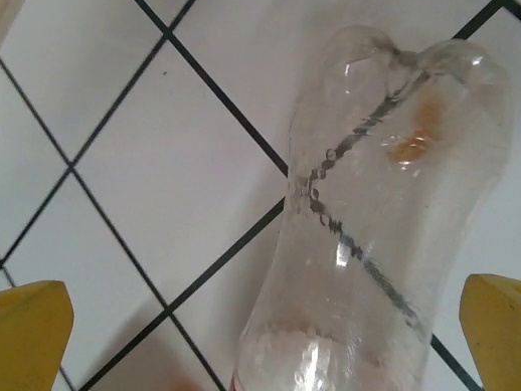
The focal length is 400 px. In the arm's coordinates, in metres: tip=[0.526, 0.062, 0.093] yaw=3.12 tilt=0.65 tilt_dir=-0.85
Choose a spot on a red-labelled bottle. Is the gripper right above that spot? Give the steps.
Red-labelled bottle: pixel (376, 210)
Spot straight below the gripper: (349, 236)
Gap right in the image ≈ 0.011 m
Gap up in the image ≈ 0.011 m
Image right, in the arm's axes = (cos(yaw), sin(yaw)) = (cos(3.12), sin(3.12)) = (-1.000, 0.022)
Image up, in the arm's axes = (-sin(yaw), cos(yaw)) = (-0.022, -1.000)
Move = gap right × image right + gap up × image up = 0.011 × (-1.000, 0.022) + 0.011 × (-0.022, -1.000) = (-0.011, -0.011) m
New position = tip + move = (0.526, 0.062) + (-0.011, -0.011) = (0.515, 0.051) m
Distance to move = √((-0.011)² + (-0.011)²) = 0.016 m
Lined up (within 0.02 m)? 0.016 < 0.02, so yes
